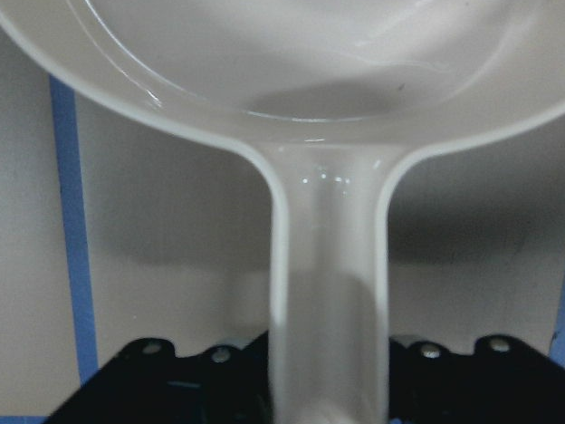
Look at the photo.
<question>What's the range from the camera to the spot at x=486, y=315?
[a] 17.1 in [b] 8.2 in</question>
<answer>b</answer>
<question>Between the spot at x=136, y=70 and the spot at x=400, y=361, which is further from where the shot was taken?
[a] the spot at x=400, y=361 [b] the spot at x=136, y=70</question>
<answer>b</answer>
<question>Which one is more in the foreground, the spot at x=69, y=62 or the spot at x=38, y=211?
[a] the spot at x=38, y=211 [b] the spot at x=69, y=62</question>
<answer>b</answer>
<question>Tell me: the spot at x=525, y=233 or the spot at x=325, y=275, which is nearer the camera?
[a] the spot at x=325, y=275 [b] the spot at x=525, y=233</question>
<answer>a</answer>
